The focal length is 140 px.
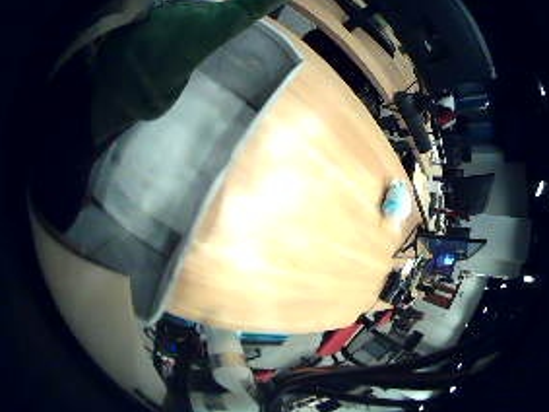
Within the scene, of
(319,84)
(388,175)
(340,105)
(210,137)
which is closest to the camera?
(210,137)

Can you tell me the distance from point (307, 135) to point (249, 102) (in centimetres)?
14.8

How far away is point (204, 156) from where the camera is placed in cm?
21.8

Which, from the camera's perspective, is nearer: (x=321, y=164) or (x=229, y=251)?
(x=229, y=251)

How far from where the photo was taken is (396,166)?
1.465 feet

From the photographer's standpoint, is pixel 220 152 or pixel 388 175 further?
pixel 388 175

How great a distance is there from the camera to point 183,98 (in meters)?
0.18

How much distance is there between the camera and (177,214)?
8.81 inches

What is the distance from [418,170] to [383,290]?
77.9cm

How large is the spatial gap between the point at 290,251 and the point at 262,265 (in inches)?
2.65

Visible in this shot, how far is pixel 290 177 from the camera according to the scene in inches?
11.75

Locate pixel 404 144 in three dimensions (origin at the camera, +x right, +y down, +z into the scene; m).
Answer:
(1.031, -0.438, 0.801)

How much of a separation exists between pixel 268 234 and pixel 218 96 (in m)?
0.28

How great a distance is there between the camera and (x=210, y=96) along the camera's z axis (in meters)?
0.20

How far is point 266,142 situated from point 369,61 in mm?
435

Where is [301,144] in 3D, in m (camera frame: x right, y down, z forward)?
(0.058, -0.131, 0.293)

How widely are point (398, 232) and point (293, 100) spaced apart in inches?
27.44

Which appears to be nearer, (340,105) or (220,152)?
(220,152)

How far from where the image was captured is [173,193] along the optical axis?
0.22 metres

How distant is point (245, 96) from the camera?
0.20 metres

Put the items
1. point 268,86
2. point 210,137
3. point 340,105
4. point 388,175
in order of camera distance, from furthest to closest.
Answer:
point 388,175 > point 340,105 > point 210,137 > point 268,86

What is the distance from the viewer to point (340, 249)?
15.43 inches

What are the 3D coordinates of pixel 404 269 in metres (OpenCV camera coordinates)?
(0.899, 0.513, 0.769)
